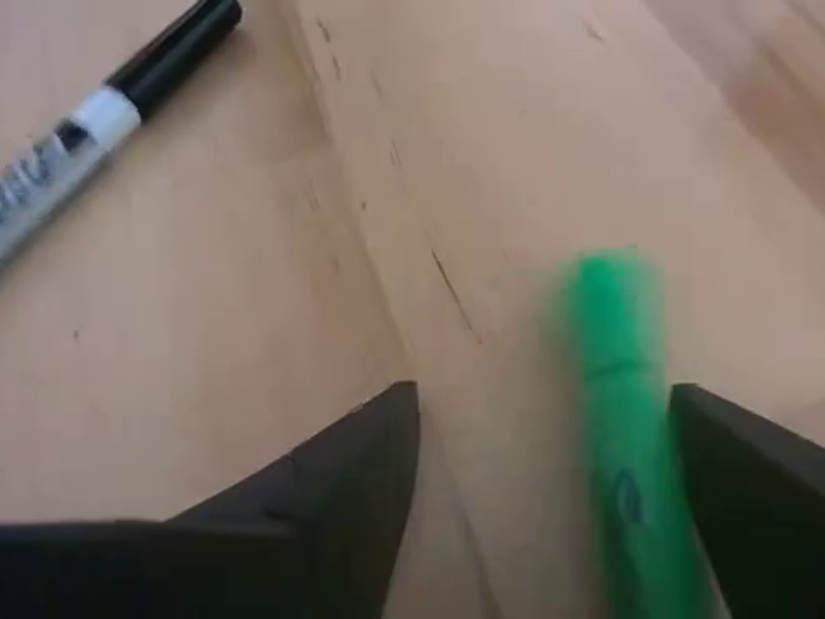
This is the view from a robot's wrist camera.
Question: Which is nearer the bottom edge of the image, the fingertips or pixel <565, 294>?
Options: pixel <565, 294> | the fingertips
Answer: the fingertips

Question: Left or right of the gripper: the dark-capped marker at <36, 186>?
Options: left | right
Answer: left

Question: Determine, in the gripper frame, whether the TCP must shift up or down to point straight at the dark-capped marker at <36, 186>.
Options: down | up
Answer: up

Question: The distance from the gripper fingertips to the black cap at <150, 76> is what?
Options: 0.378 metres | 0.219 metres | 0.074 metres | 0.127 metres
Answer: 0.127 metres

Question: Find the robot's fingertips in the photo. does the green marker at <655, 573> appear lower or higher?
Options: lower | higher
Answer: lower

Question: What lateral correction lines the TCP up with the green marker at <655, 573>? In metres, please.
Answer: Right 0.015 metres

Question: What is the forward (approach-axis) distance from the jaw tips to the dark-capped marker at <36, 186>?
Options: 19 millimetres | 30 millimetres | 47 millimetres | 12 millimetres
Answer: 30 millimetres

